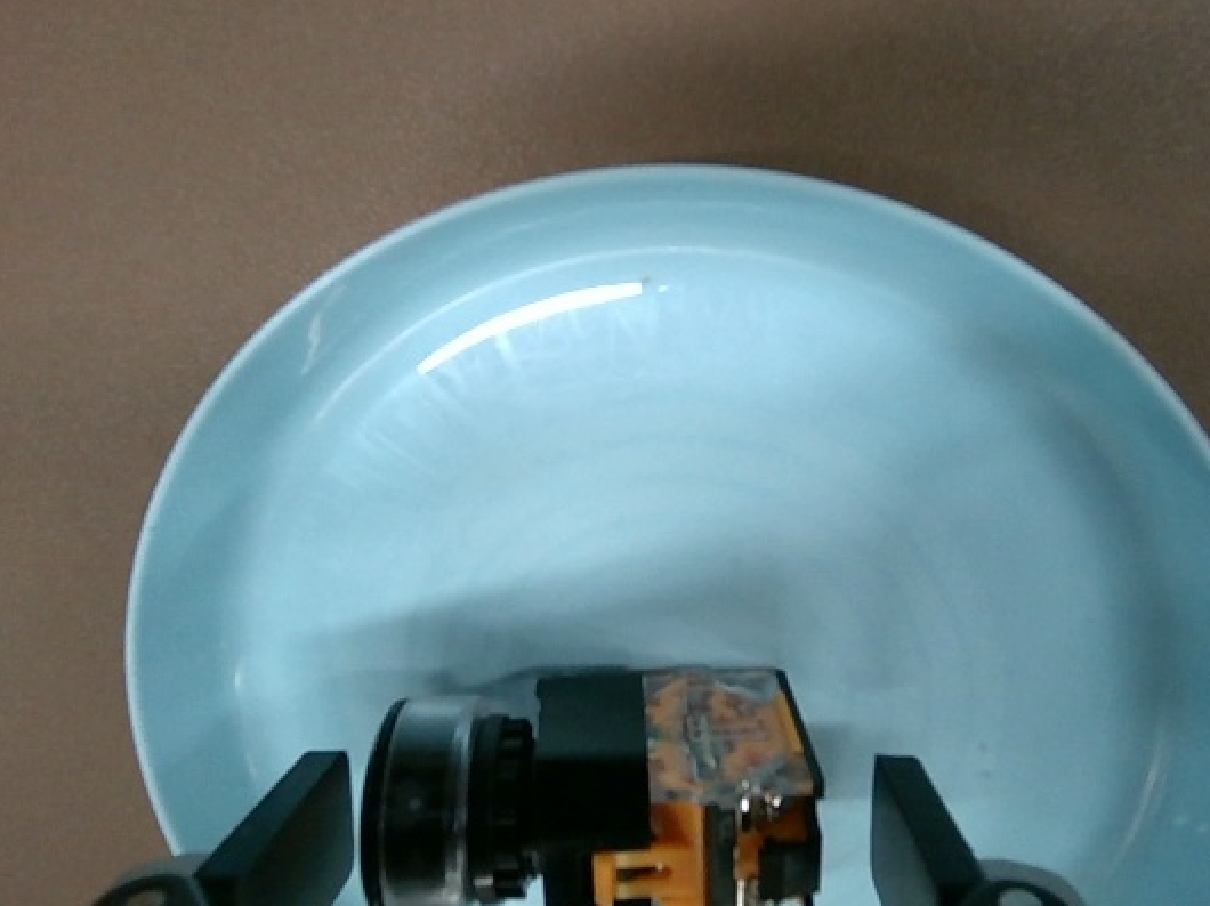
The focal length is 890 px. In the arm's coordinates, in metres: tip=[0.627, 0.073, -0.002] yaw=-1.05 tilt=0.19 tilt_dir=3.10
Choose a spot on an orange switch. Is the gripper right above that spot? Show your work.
Orange switch: at (617, 813)
Where the gripper would land: (611, 802)
Gap right in the picture ≈ 0.007 m
Gap up in the picture ≈ 0.022 m
Picture right, in the arm's axes = (cos(yaw), sin(yaw)) = (cos(-1.05), sin(-1.05)) = (0.498, -0.867)
Picture up, in the arm's axes = (-sin(yaw), cos(yaw)) = (0.867, 0.498)
Move = gap right × picture right + gap up × picture up = 0.007 × (0.498, -0.867) + 0.022 × (0.867, 0.498) = (0.023, 0.005) m
Goal = tip + move = (0.627, 0.073) + (0.023, 0.005) = (0.650, 0.078) m
Distance to move = √(0.023² + 0.005²) = 0.024 m
Lined up (within 0.02 m)? 0.024 ≥ 0.02, so no
